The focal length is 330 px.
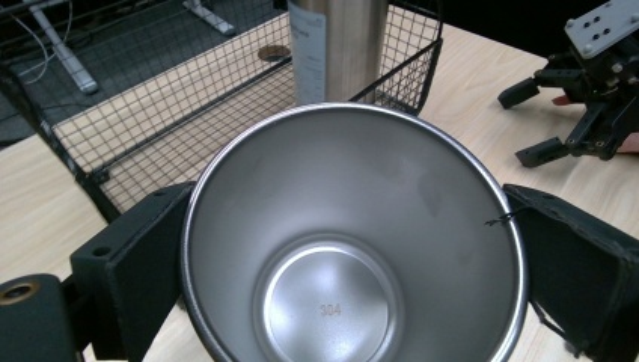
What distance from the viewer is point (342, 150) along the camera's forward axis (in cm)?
10.8

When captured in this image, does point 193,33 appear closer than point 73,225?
No

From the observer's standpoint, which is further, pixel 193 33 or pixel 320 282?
pixel 193 33

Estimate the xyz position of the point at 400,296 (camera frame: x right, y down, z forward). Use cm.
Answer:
(2.8, 4.0, 11.3)

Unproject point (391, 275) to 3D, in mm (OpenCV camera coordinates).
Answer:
(26, 34, 117)

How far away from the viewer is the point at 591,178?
0.331 m

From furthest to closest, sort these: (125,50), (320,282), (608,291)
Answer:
(125,50) > (320,282) > (608,291)

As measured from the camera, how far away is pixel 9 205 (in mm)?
325

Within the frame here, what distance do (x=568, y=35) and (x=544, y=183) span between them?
0.458 ft

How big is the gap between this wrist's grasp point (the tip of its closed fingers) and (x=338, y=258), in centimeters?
2.4

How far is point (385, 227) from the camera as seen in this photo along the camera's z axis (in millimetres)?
117

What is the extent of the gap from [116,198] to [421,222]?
323 millimetres

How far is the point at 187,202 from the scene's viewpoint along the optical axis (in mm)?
85

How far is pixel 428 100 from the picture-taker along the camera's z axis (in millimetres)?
418

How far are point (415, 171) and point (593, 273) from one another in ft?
0.168

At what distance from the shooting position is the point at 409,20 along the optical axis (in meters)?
0.546

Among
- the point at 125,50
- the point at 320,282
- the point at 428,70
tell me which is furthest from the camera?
the point at 125,50

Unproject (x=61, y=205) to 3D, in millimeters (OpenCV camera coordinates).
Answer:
(-258, 24, 323)

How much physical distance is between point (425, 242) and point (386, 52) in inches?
17.40

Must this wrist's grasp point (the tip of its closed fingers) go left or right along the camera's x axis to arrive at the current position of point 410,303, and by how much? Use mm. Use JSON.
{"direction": "right", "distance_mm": 20}

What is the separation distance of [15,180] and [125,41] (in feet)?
5.492

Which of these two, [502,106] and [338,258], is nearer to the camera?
[338,258]

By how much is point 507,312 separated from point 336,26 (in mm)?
237

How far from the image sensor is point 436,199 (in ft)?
0.335

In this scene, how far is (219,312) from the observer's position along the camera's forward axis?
0.283ft

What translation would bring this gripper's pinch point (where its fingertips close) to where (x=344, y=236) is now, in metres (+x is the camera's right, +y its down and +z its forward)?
(0.000, 0.013, 0.011)

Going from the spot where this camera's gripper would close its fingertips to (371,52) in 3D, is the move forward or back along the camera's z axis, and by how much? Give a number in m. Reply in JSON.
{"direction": "forward", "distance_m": 0.172}
